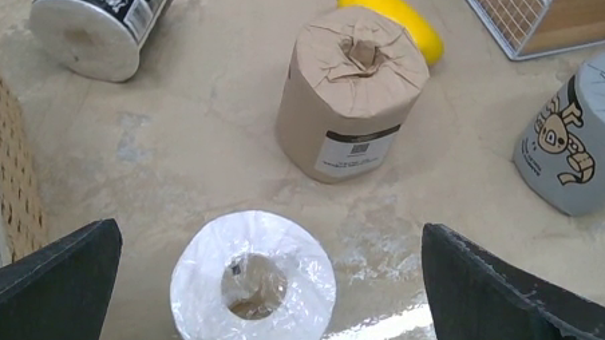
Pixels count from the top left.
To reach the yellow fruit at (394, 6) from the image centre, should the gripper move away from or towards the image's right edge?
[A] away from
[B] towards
[B]
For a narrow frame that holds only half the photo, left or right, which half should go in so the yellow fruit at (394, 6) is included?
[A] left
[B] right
[B]
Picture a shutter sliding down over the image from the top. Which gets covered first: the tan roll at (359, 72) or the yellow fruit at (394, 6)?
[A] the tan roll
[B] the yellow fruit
[B]
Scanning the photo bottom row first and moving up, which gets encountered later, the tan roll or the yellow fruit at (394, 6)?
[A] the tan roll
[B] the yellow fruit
[B]
